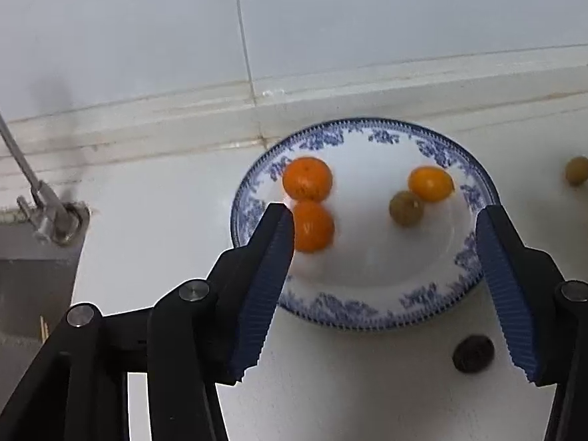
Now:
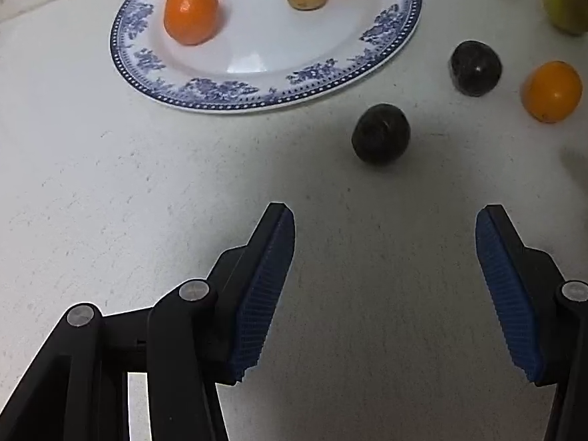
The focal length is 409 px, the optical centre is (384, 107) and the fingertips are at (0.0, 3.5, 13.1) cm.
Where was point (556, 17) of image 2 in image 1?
out of view
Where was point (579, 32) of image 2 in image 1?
out of view
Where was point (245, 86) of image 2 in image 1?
[366, 308]
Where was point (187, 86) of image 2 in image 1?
[317, 302]
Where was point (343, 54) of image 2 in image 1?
[442, 278]
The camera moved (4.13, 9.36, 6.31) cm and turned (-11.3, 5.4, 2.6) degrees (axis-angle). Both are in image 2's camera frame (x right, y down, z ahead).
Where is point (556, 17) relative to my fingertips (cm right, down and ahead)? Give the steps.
In image 1: out of view, so can't triangulate
Estimated depth: about 25.9 cm
Right of the camera: about 11.8 cm
Down from the camera: about -6.2 cm
From the fingertips = (right, down, depth) - fingertips = (11.8, -6.2, 25.9) - (0.0, 3.5, 13.1) = (11.8, -9.7, 12.8) cm
Between the fingers? no
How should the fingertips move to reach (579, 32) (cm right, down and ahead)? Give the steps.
In image 1: out of view, so can't triangulate
Estimated depth: about 26.0 cm
Right of the camera: about 13.7 cm
Down from the camera: about -5.2 cm
From the fingertips = (right, down, depth) - fingertips = (13.7, -5.2, 26.0) - (0.0, 3.5, 13.1) = (13.7, -8.7, 12.9) cm
Between the fingers? no
